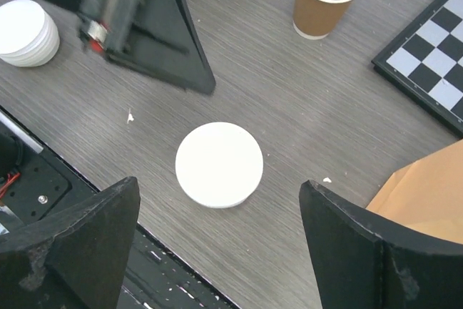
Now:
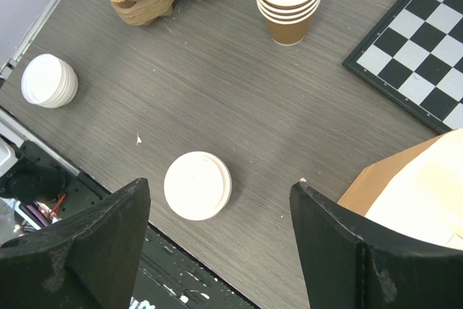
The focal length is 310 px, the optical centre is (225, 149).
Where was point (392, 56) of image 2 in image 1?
[421, 61]
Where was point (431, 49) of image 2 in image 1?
[458, 59]
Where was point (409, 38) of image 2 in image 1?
[436, 47]
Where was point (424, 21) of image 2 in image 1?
[449, 33]
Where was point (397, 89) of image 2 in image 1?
[428, 92]
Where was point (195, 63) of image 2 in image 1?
[209, 42]
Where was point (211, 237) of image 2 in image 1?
[214, 242]
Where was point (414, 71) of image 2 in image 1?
[442, 77]
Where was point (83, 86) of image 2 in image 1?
[66, 48]
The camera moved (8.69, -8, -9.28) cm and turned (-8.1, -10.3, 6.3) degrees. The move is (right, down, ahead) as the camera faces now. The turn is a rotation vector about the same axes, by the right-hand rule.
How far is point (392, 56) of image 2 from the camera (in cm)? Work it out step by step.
Match in image 1: (421, 61)
Lens distortion: small
With the camera's turn undone = (421, 61) rotated by (8.1, 10.3, -6.3) degrees = (510, -36)
Disparity in x = 510 - 392 = 118 px
Pixels from centre = 510 - 225 = 285 px
Depth = (focal length * move right - pixels from centre * move ahead) / disparity = (310 * 8.69 - 285 * (-9.28)) / 118 = (2693.9 - (-2644.8)) / 118 = 5338.7 / 118 = 45.2 cm
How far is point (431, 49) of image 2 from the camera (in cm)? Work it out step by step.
Match in image 1: (458, 59)
Lens distortion: small
With the camera's turn undone = (458, 59) rotated by (8.1, 10.3, -6.3) degrees = (563, -49)
Disparity in x = 563 - 431 = 132 px
Pixels from centre = 563 - 225 = 338 px
Depth = (focal length * move right - pixels from centre * move ahead) / disparity = (310 * 8.69 - 338 * (-9.28)) / 132 = (2693.9 - (-3136.64)) / 132 = 5830.54 / 132 = 44.2 cm
